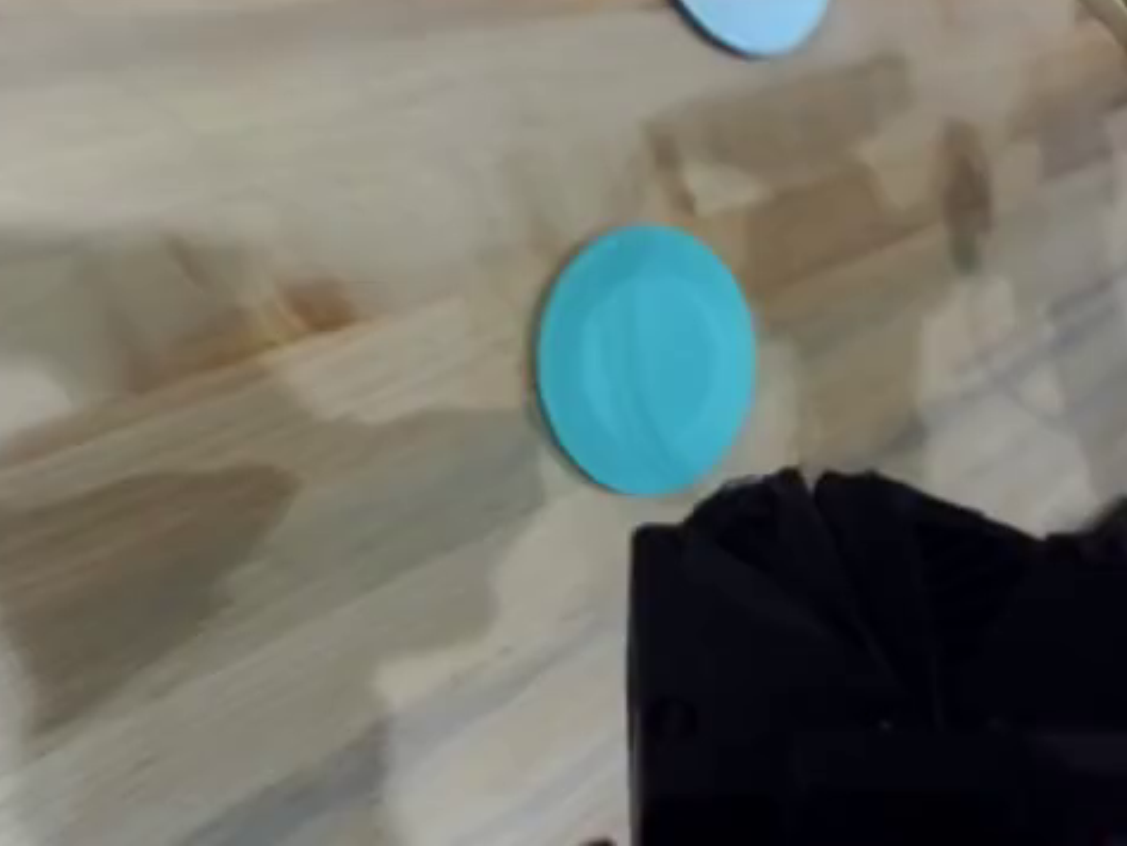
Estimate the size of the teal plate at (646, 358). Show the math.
True size ≈ 11.4 cm
Edges: (635, 495), (650, 226)
Size in pixels = √((650 - 635)² + (495 - 226)²) = 269 px
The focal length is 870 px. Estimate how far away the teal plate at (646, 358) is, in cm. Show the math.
Depth = focal length · true size / size in pixels = 870 · 11.4 / 269 = 36.9 cm
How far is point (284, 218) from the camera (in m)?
0.288
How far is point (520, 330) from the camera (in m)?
0.341
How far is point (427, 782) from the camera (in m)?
0.326
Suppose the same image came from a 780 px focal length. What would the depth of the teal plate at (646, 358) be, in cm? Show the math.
Depth = focal length · true size / size in pixels = 780 · 11.4 / 269 = 33.1 cm
